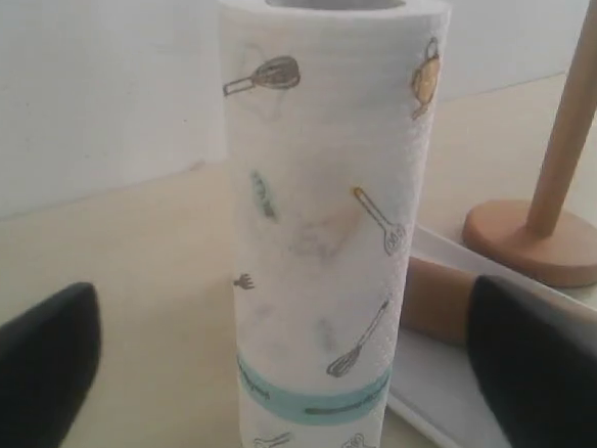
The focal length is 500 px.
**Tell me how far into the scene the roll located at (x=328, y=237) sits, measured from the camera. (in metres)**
around 0.186 metres

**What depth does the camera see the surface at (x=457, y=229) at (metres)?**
around 0.525 metres

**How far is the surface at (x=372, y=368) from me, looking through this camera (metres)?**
around 0.233 metres

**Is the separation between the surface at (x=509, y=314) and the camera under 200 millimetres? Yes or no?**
yes

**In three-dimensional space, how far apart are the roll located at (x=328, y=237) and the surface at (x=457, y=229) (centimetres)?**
around 37.2 centimetres

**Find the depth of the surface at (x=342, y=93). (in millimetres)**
around 156 millimetres

